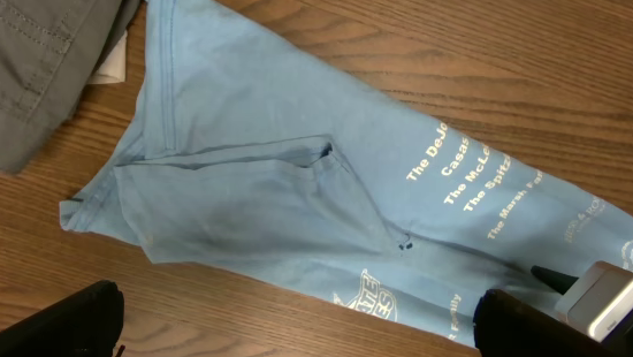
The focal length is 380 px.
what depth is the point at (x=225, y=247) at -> 29.8cm
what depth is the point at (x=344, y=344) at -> 33.3cm
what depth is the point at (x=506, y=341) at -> 8.4cm
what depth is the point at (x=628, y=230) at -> 33.3cm
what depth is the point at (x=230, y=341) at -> 32.1cm
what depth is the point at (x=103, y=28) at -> 23.1cm
